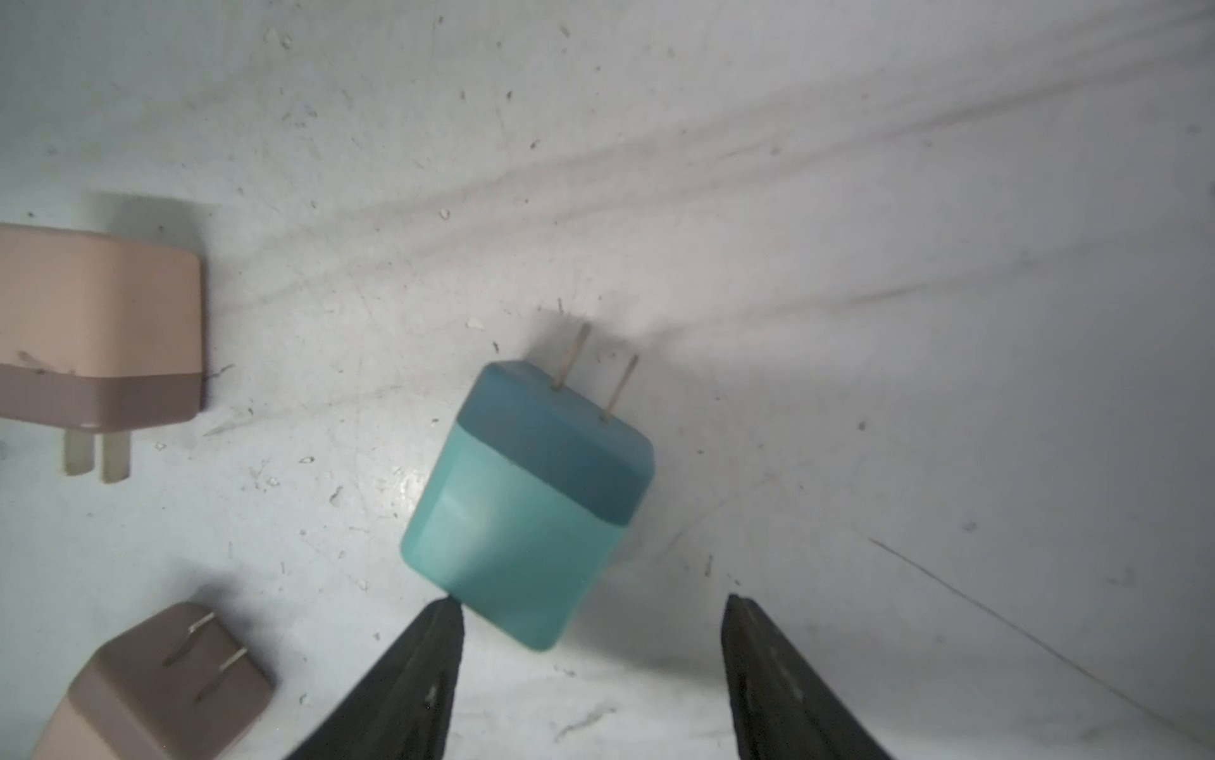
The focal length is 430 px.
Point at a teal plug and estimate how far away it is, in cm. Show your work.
Location: (542, 476)
Edge pixels: (455, 422), (626, 528)
Span in pixels = √((626 - 455)² + (528 - 422)²) = 201 px
Actual span ≈ 3.9 cm
Depth = focal length × actual span / span in pixels = 430 × 3.9 / 201 = 8.3 cm
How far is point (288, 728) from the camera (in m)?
0.130
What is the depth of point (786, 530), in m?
0.104
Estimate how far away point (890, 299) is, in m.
0.096
